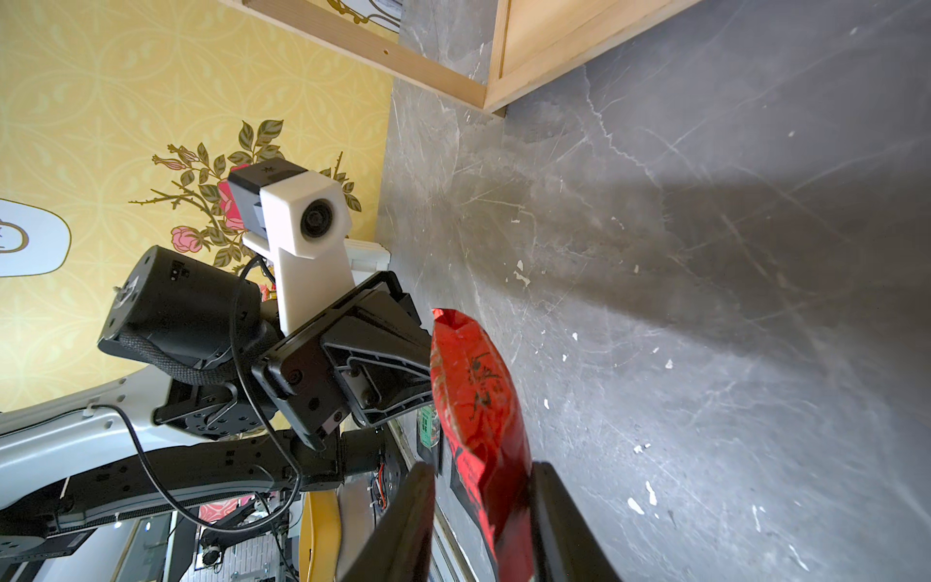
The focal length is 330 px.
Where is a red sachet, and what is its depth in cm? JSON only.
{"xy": [476, 403], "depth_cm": 9.3}
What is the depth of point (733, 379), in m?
0.154
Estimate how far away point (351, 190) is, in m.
0.725
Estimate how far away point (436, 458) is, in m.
0.386
